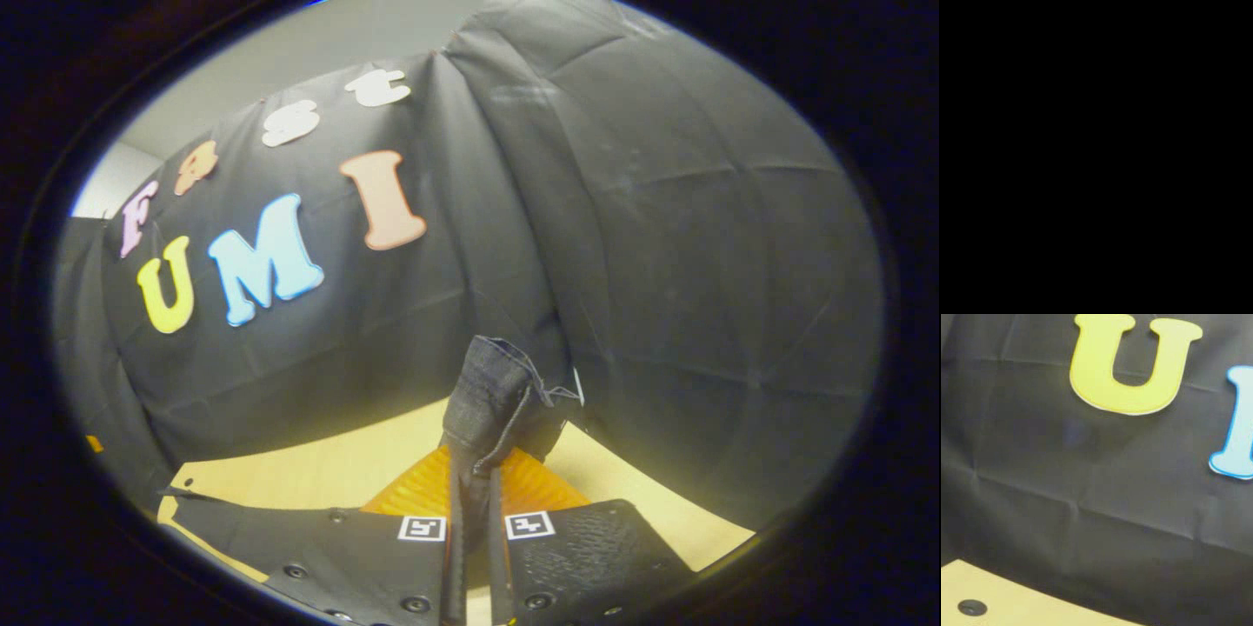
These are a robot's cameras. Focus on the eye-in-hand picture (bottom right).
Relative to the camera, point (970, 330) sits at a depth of 0.999 m.
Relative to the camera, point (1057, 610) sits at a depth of 0.627 m.
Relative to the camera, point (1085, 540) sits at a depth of 0.822 m.
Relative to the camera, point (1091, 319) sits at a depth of 0.804 m.
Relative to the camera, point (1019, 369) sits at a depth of 0.916 m.
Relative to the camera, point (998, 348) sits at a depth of 0.950 m.
